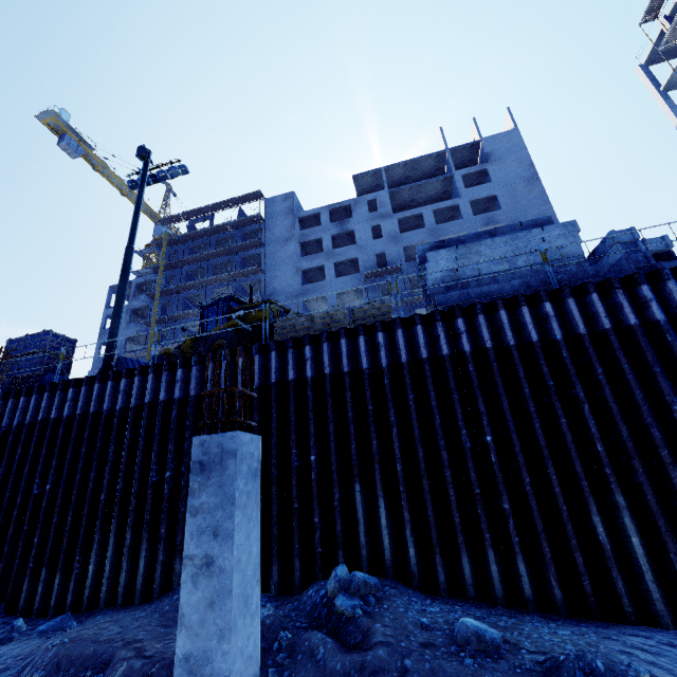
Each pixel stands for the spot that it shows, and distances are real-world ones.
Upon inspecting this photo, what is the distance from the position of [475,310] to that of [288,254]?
3575cm

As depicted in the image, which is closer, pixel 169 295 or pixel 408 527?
pixel 408 527

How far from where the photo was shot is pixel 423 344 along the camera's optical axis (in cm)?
841

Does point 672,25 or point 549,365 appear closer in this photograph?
point 549,365

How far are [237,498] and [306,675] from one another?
2865 millimetres

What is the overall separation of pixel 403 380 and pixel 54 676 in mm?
8138

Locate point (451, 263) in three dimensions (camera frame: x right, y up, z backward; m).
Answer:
(3.26, 2.16, -9.80)

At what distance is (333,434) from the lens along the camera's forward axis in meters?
8.18

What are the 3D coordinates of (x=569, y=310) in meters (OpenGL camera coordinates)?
(5.37, 0.65, -7.86)

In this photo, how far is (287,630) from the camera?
5398 millimetres

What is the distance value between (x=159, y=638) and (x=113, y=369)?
861 centimetres

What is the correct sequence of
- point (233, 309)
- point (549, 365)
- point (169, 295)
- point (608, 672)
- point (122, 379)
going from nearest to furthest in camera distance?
point (608, 672), point (549, 365), point (122, 379), point (233, 309), point (169, 295)

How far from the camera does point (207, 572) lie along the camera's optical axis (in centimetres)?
353

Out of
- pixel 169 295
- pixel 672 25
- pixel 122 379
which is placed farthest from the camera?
pixel 169 295

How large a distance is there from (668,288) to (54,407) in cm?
1693

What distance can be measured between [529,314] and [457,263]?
2.58m

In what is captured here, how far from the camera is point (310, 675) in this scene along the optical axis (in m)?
4.47

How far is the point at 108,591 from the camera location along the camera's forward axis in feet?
27.0

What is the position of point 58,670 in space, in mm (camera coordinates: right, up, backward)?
(-4614, -5469, -5582)

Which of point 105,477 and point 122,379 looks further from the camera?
point 122,379

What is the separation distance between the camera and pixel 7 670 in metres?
5.94

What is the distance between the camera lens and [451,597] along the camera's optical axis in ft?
21.4

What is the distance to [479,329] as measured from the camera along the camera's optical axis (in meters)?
8.24
